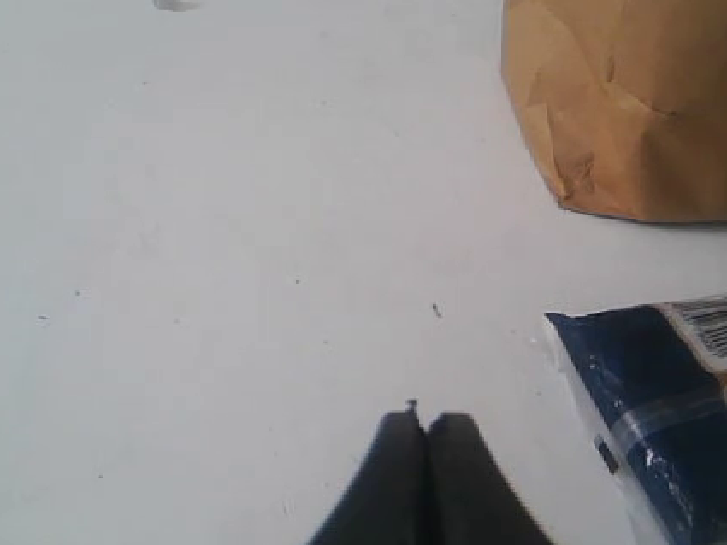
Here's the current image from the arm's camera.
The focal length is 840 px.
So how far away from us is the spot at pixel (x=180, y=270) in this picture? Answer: Close to 13.3 inches.
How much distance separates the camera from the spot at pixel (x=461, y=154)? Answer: The camera is 15.8 inches from the spot at pixel (x=461, y=154).
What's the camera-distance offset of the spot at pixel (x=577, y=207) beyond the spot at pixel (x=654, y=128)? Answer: Roughly 2.0 inches farther from the camera.
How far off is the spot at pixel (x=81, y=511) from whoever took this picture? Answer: 10.2 inches or so.
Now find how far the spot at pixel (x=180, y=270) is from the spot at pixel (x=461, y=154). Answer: Straight line: 5.8 inches.
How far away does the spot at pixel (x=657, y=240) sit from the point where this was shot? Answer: About 14.2 inches from the camera.
